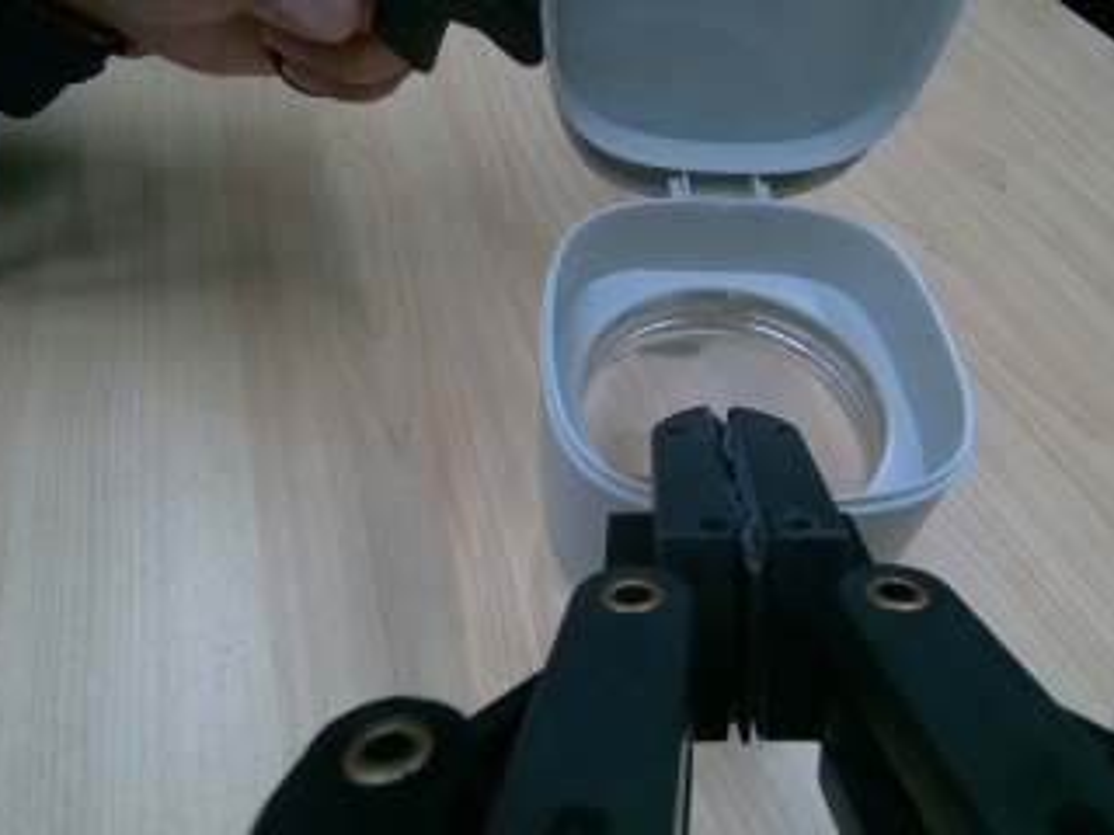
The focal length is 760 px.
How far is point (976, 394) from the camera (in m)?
0.277
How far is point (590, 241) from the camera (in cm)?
16.0
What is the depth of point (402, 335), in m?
0.264
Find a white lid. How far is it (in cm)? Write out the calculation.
Pixel: (757, 88)
Endpoints: (555, 97), (910, 97)
Span in the image = 910 − 555 = 355 px
True span ≈ 7.5 cm
Depth = focal length × true span / span in the image = 760 × 7.5 / 355 = 16.1 cm
